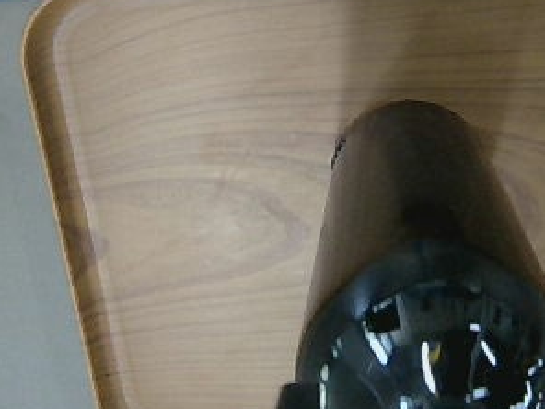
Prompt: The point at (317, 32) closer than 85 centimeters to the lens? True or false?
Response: true

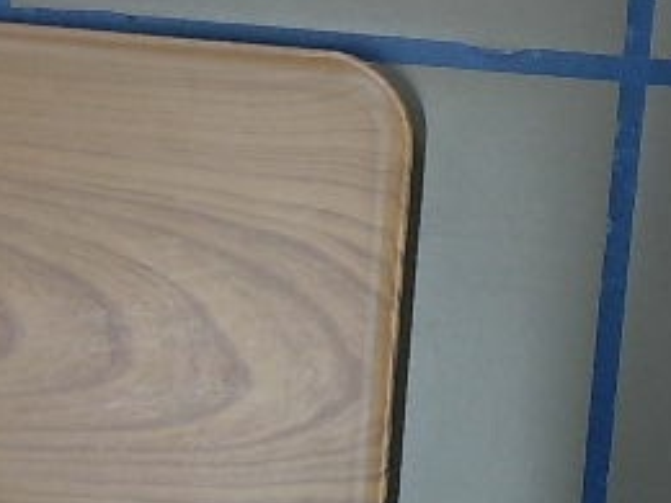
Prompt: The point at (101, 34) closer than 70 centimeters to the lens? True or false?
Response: true

